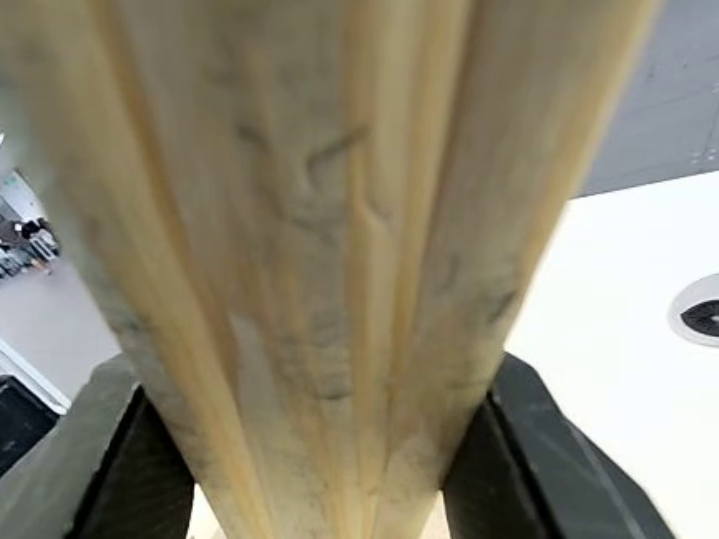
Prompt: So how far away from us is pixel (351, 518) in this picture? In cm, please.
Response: 8.2 cm

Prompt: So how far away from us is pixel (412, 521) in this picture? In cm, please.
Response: 8.7 cm

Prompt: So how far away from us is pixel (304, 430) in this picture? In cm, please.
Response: 6.4 cm

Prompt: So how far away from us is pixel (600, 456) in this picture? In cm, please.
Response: 6.0 cm

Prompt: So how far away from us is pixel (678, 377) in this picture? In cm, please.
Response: 26.4 cm

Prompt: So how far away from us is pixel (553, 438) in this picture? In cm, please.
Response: 6.1 cm

